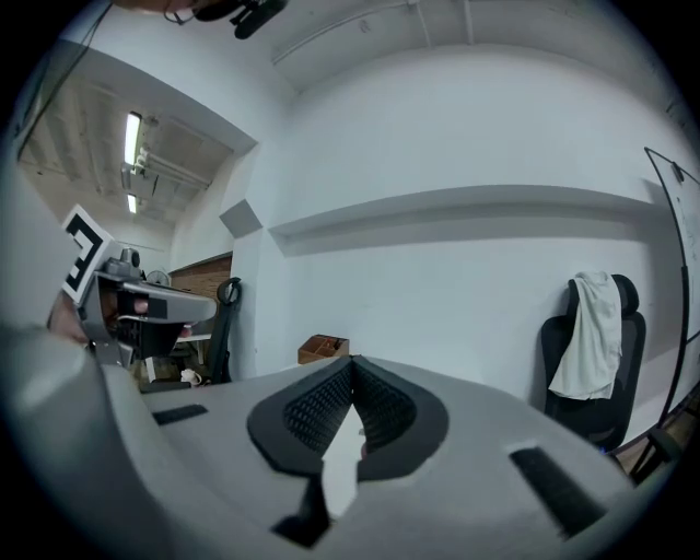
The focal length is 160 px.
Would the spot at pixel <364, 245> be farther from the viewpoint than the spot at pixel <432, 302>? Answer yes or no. Yes
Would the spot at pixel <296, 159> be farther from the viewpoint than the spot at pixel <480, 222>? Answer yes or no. Yes
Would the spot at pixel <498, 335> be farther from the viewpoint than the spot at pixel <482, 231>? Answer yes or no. No
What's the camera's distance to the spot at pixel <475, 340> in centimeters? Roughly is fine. 56 cm.
